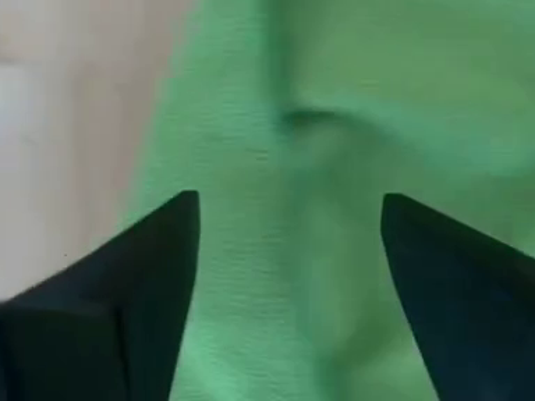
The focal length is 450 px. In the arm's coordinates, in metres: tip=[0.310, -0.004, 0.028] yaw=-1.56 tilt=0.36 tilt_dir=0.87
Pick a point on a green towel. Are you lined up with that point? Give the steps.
Green towel: at (435, 52)
Where the gripper would land: (311, 198)
Offset right in the picture ≈ 0.033 m
Offset up in the picture ≈ 0.044 m
Picture right, in the arm's axes = (cos(yaw), sin(yaw)) = (cos(-1.56), sin(-1.56)) = (0.011, -1.000)
Picture up, in the arm's axes = (-sin(yaw), cos(yaw)) = (1.000, 0.011)
Move = offset right * picture right + offset up * picture up = 0.033 * (0.011, -1.000) + 0.044 * (1.000, 0.011) = (0.044, -0.033) m
Target = tip + move = (0.310, -0.004) + (0.044, -0.033) = (0.354, -0.037) m
Distance to move = sqrt(0.044^2 + (-0.033)^2) = 0.055 m
Lined up (within 0.02 m)? 0.055 >= 0.02, so no
